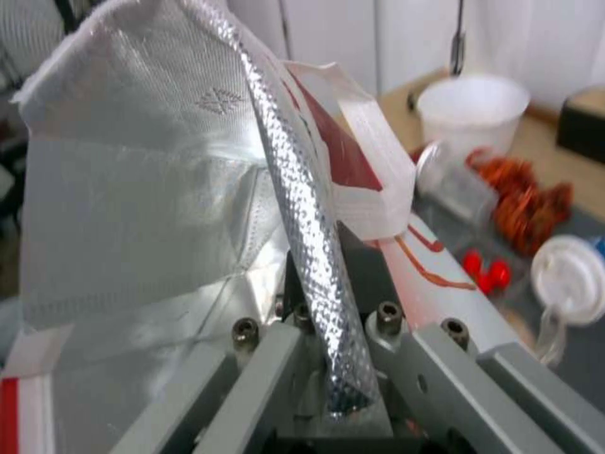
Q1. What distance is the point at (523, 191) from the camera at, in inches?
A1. 22.4 inches

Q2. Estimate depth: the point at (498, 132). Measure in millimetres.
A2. 587 millimetres

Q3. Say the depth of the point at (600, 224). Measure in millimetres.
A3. 520 millimetres

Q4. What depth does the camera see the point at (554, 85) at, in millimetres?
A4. 681 millimetres

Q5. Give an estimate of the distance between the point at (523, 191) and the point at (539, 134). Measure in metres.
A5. 0.236 metres

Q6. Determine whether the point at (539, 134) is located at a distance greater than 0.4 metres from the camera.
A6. yes

